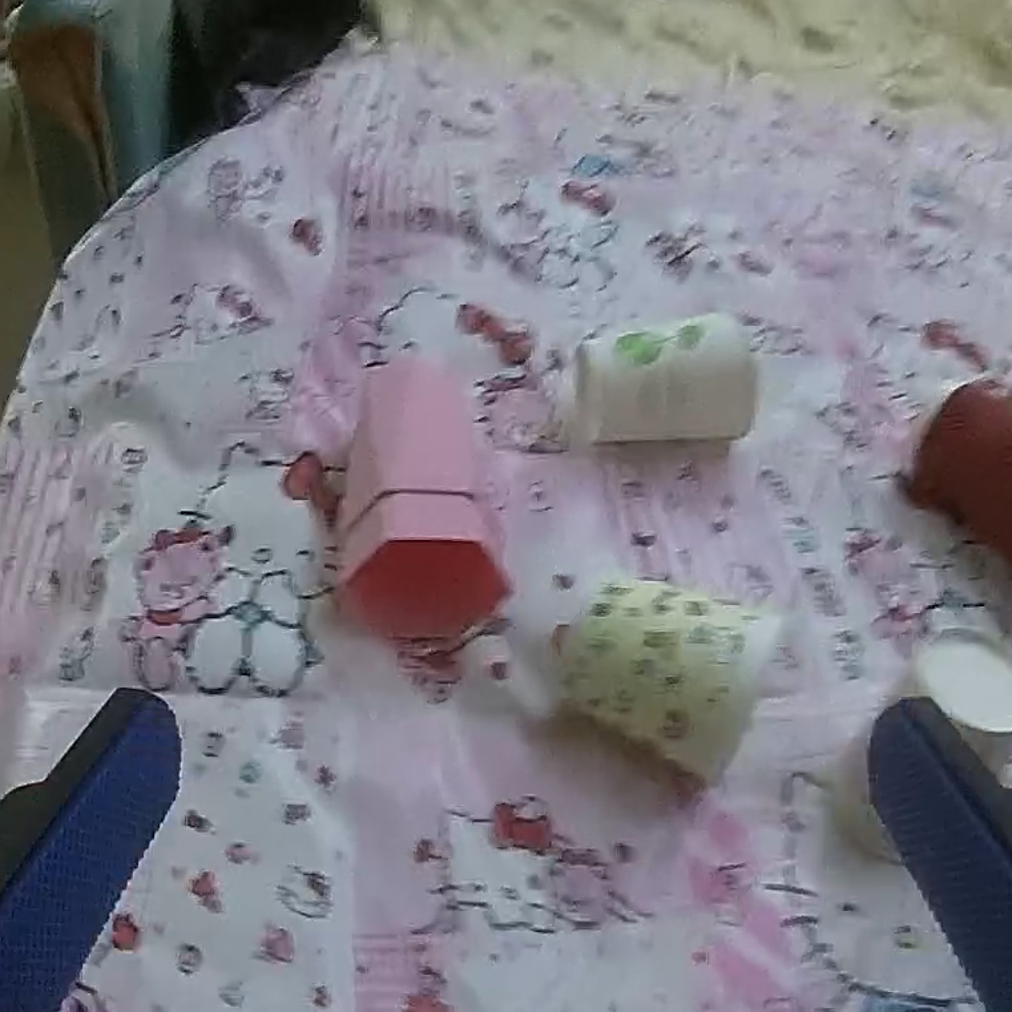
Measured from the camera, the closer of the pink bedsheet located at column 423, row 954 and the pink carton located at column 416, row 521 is the pink bedsheet.
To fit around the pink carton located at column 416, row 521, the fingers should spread 2.3 inches.
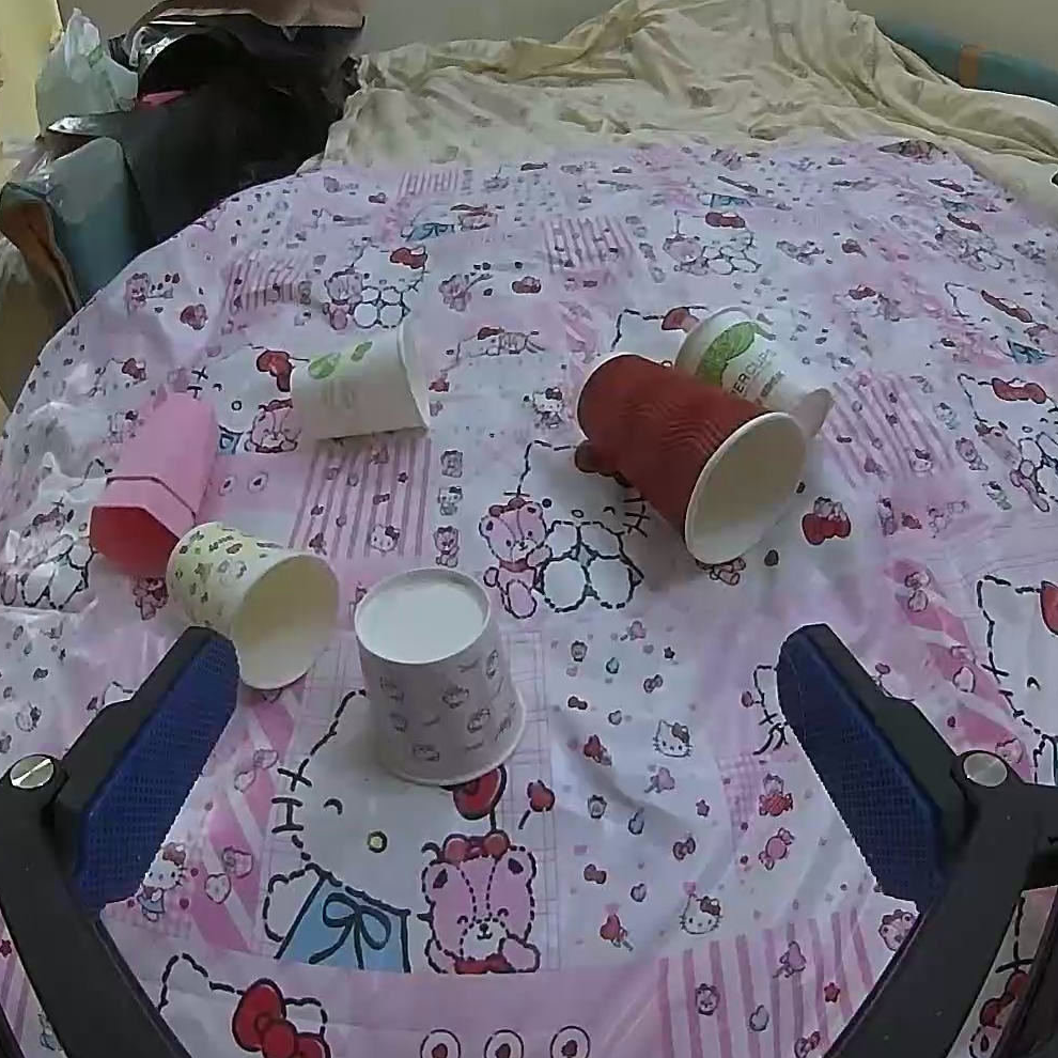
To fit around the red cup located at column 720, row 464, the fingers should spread 2.8 inches.
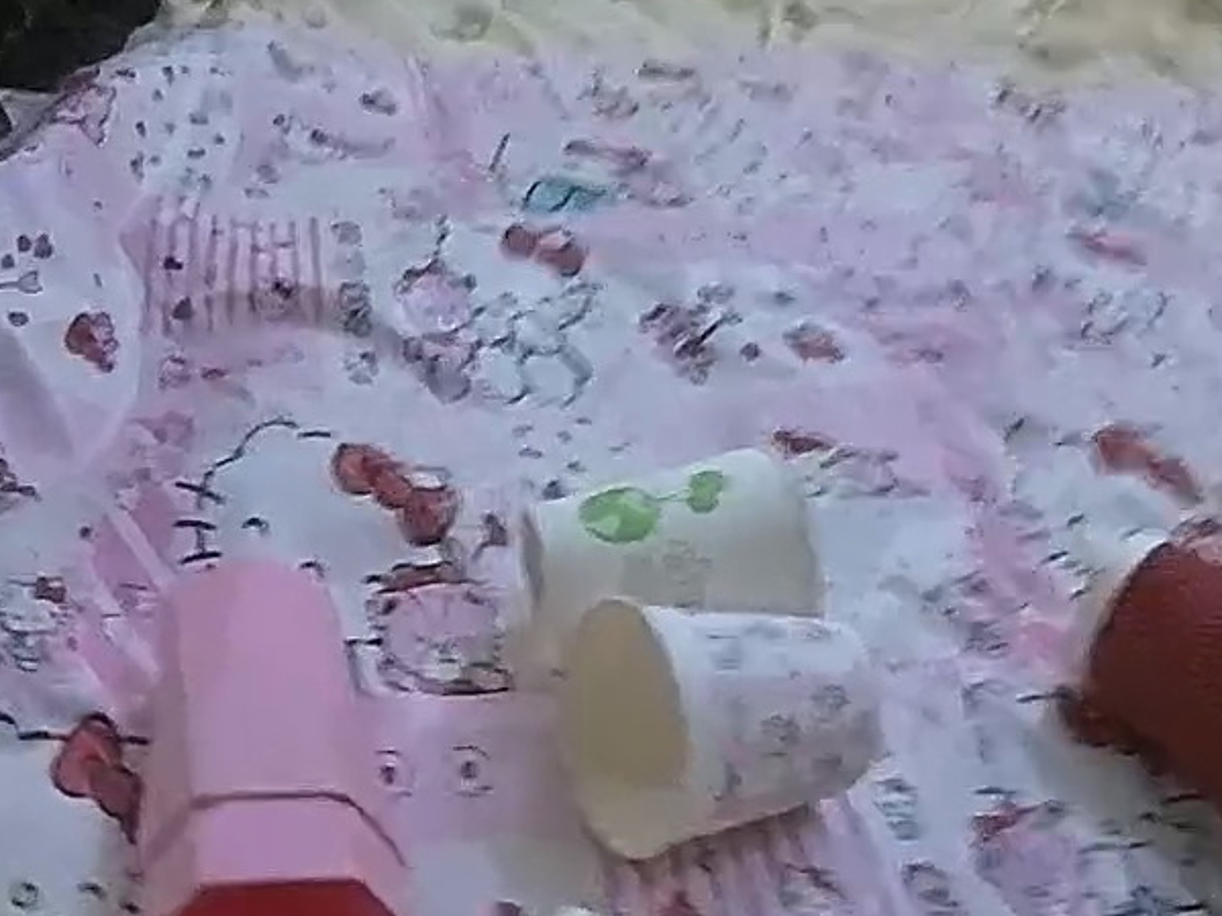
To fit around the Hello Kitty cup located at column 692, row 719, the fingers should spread 2.3 inches.
